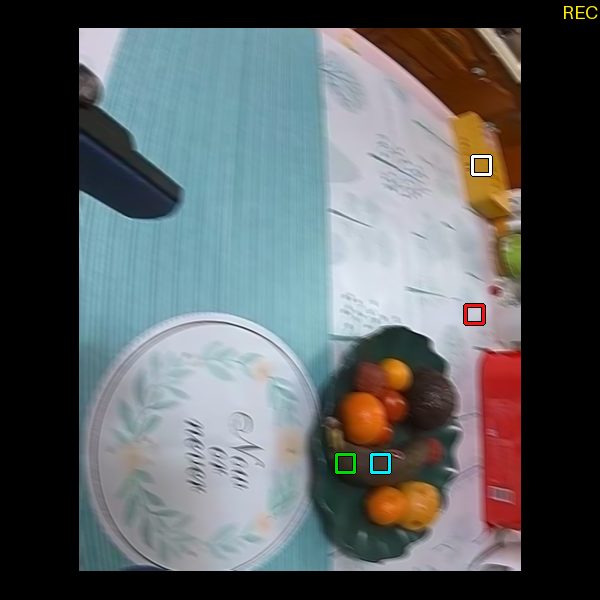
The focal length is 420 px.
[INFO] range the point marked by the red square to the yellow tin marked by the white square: 25.8 centimeters
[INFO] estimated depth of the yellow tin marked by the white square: 63.2 centimeters
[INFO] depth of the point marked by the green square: 33.3 centimeters
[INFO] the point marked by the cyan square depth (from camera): 34.6 centimeters
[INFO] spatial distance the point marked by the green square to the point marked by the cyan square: 3.7 centimeters
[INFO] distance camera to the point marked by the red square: 59.6 centimeters
